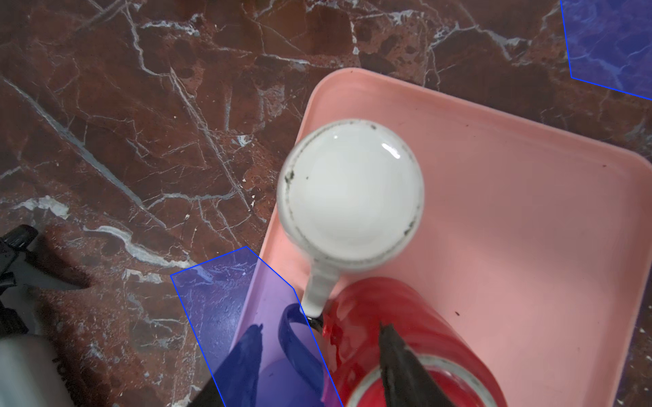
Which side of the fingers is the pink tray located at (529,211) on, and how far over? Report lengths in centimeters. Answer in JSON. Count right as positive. {"right_cm": 16.9}
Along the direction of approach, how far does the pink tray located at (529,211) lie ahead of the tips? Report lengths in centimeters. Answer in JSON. {"answer_cm": 9.6}
